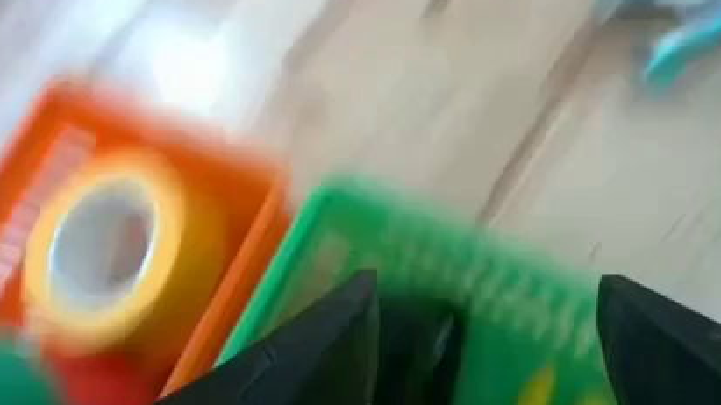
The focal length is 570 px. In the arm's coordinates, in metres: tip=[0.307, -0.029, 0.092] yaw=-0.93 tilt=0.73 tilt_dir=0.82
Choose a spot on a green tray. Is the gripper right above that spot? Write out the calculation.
Green tray: pixel (399, 253)
Spot straight below the gripper: (513, 356)
Offset right in the image ≈ -0.035 m
Offset up in the image ≈ 0.030 m
Image right, in the arm's axes = (cos(yaw), sin(yaw)) = (cos(-0.93), sin(-0.93)) = (0.598, -0.802)
Image up, in the arm's axes = (-sin(yaw), cos(yaw)) = (0.802, 0.598)
Move = offset right × image right + offset up × image up = -0.035 × (0.598, -0.802) + 0.030 × (0.802, 0.598) = (0.003, 0.046) m
Target = tip + move = (0.307, -0.029) + (0.003, 0.046) = (0.310, 0.017) m
Length of the move = √(0.003² + 0.046²) = 0.046 m
Lined up (within 0.02 m)? 0.046 ≥ 0.02, so no
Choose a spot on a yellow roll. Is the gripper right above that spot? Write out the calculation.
Yellow roll: pixel (102, 246)
Spot straight below the gripper: (513, 356)
Offset right in the image ≈ -0.148 m
Offset up in the image ≈ 0.038 m
Image right, in the arm's axes = (cos(yaw), sin(yaw)) = (cos(-0.93), sin(-0.93)) = (0.598, -0.802)
Image up, in the arm's axes = (-sin(yaw), cos(yaw)) = (0.802, 0.598)
Move = offset right × image right + offset up × image up = -0.148 × (0.598, -0.802) + 0.038 × (0.802, 0.598) = (-0.058, 0.141) m
Target = tip + move = (0.307, -0.029) + (-0.058, 0.141) = (0.249, 0.112) m
Length of the move = √((-0.058)² + 0.141²) = 0.152 m
Lined up (within 0.02 m)? 0.152 ≥ 0.02, so no
